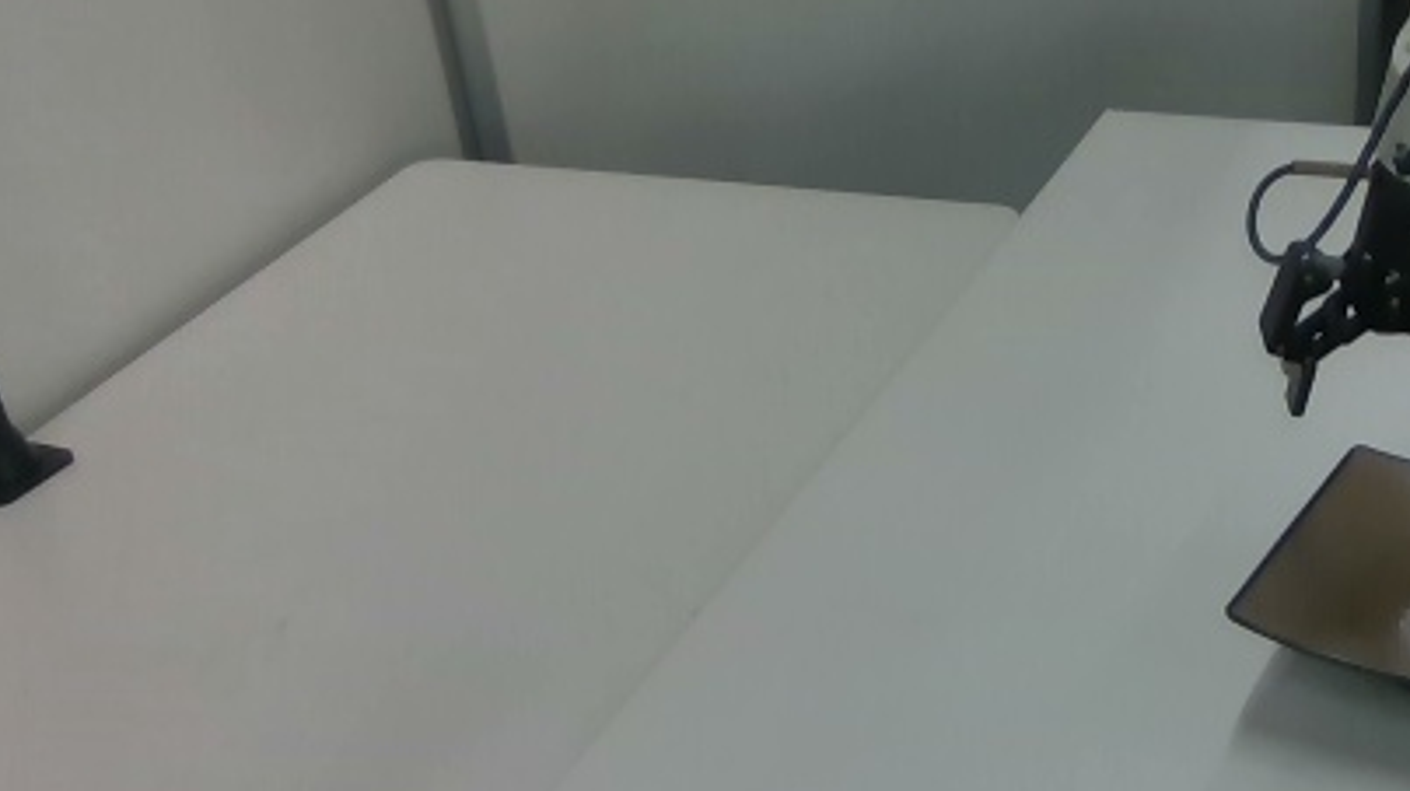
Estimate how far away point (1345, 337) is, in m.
1.173
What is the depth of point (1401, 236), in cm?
111.3
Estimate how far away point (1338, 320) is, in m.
1.174
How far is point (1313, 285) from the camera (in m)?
1.151
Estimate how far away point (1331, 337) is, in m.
1.178
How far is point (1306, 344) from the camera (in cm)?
118.4
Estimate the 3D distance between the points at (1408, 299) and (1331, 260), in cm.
4.8
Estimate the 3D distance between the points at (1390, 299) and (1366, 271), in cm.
2.0
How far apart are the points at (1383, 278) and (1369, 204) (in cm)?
4.4
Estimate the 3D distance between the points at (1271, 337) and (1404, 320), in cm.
7.3
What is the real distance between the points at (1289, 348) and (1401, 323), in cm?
6.2
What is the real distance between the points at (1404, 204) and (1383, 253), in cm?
3.3
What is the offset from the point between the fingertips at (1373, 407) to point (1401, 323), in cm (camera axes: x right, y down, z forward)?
0.5, -3.9, -5.7
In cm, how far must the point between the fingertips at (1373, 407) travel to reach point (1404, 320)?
7.2
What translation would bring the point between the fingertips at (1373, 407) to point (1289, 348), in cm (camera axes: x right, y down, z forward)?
-5.6, -2.6, -5.1
